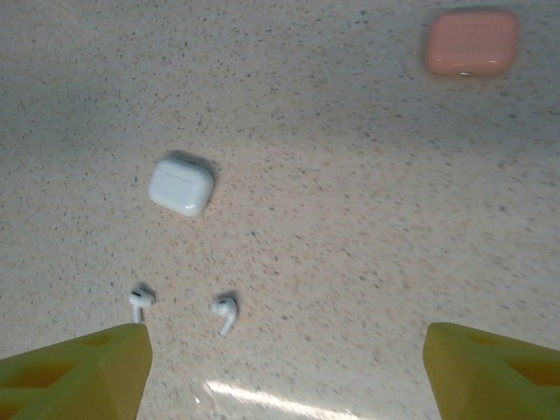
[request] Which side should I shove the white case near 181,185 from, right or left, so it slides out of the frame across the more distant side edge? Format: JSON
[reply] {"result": "left"}
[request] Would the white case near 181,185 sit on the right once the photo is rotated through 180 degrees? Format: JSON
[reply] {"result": "yes"}
